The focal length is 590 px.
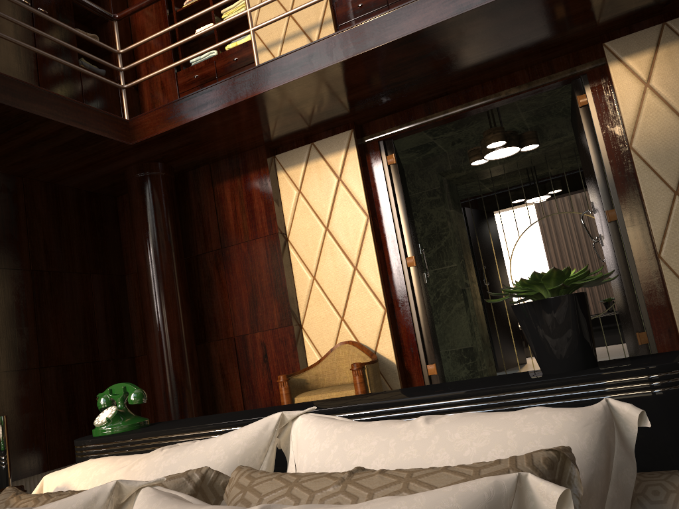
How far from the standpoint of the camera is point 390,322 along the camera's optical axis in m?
3.59

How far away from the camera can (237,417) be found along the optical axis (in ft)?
4.67

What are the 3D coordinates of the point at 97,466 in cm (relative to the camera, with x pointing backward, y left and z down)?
(-120, 49, 43)

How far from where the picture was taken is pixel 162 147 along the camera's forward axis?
3.68m

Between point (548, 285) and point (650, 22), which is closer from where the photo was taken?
point (548, 285)

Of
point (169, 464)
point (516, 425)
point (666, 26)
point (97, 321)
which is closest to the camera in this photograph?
point (516, 425)

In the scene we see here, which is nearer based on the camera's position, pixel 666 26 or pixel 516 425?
pixel 516 425

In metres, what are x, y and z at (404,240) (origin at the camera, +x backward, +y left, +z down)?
(-3.74, -0.41, -0.09)

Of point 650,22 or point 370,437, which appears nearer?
point 370,437

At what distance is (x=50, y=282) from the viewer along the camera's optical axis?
378cm

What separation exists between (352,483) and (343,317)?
2981 mm

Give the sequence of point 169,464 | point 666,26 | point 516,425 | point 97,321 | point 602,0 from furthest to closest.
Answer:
point 97,321 → point 666,26 → point 602,0 → point 169,464 → point 516,425

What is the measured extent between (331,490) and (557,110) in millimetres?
4410

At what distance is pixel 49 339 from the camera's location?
3.68m

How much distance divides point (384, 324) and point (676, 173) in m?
1.75

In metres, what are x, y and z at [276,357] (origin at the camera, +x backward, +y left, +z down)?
(-3.77, 0.41, 0.66)

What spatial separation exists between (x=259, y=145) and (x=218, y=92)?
664mm

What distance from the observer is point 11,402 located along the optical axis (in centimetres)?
337

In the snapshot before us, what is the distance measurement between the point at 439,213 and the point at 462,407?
4100 millimetres

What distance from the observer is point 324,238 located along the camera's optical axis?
380 centimetres

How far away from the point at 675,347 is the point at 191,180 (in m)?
3.16

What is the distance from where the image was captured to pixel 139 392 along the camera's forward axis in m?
1.61

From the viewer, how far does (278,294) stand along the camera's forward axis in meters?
3.80
